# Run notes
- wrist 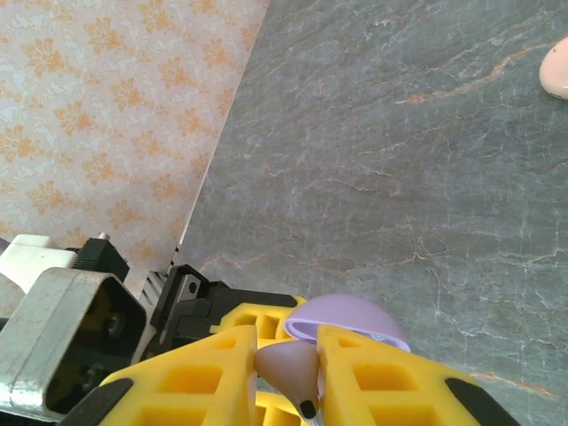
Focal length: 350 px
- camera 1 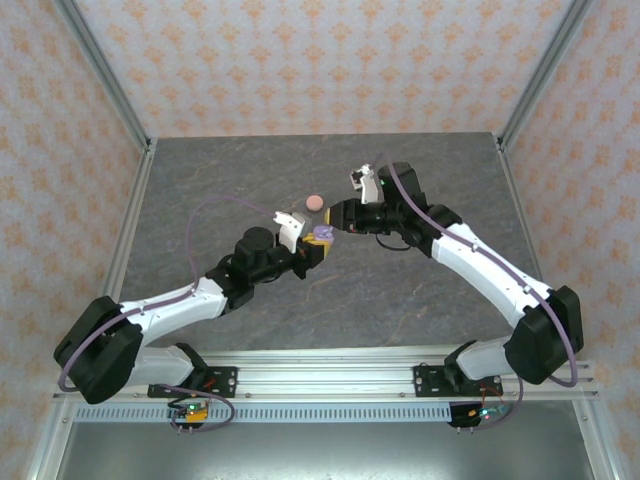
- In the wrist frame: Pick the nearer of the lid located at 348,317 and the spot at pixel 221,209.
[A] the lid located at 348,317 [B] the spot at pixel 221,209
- [A] the lid located at 348,317
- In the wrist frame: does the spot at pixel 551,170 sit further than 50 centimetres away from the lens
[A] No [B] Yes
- [A] No
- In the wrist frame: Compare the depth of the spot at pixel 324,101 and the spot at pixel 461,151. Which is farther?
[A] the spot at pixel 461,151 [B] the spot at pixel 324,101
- [B] the spot at pixel 324,101
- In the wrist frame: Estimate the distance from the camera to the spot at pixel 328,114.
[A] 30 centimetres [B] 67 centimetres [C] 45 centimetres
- [C] 45 centimetres
